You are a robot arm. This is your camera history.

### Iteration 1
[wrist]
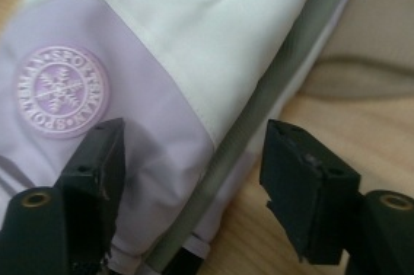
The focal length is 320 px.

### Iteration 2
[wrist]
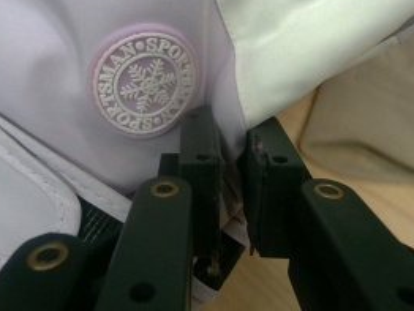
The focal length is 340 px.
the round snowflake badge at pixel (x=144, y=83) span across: 0.026m
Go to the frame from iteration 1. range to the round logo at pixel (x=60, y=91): 0.110m
